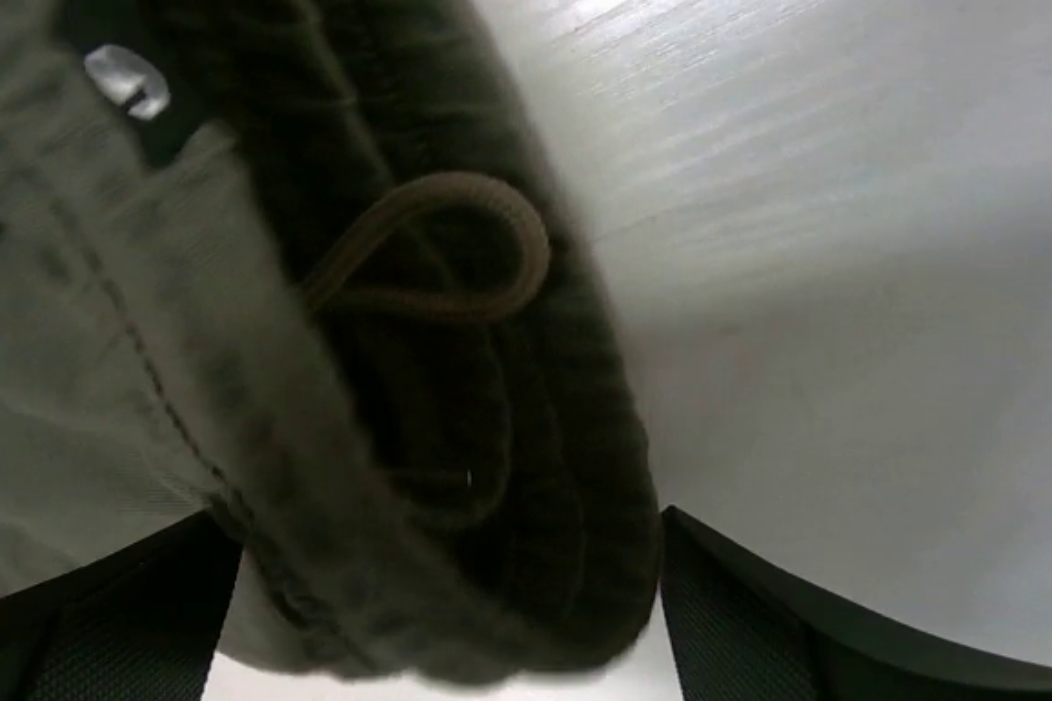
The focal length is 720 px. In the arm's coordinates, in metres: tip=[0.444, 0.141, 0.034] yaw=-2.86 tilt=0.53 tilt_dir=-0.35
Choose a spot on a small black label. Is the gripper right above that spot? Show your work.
Small black label: pixel (130, 64)
Going straight down, the gripper lands at: (445, 518)
Offset right in the image ≈ -0.048 m
Offset up in the image ≈ 0.084 m
Image right, in the arm's axes = (cos(yaw), sin(yaw)) = (cos(-2.86), sin(-2.86)) = (-0.961, -0.278)
Image up, in the arm's axes = (-sin(yaw), cos(yaw)) = (0.278, -0.961)
Move = offset right × image right + offset up × image up = -0.048 × (-0.961, -0.278) + 0.084 × (0.278, -0.961) = (0.069, -0.067) m
New position = tip + move = (0.444, 0.141) + (0.069, -0.067) = (0.513, 0.074) m
Length of the move = √(0.069² + (-0.067)²) = 0.096 m
Lined up (within 0.02 m)? 0.096 ≥ 0.02, so no
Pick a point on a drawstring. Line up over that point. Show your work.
Drawstring: pixel (432, 192)
Going straight down, the gripper lands at: (445, 518)
Offset right in the image ≈ -0.007 m
Offset up in the image ≈ 0.063 m
Image right, in the arm's axes = (cos(yaw), sin(yaw)) = (cos(-2.86), sin(-2.86)) = (-0.961, -0.278)
Image up, in the arm's axes = (-sin(yaw), cos(yaw)) = (0.278, -0.961)
Move = offset right × image right + offset up × image up = -0.007 × (-0.961, -0.278) + 0.063 × (0.278, -0.961) = (0.024, -0.059) m
New position = tip + move = (0.444, 0.141) + (0.024, -0.059) = (0.468, 0.082) m
Length of the move = √(0.024² + (-0.059)²) = 0.064 m
Lined up already (within 0.02 m)? 0.064 ≥ 0.02, so no
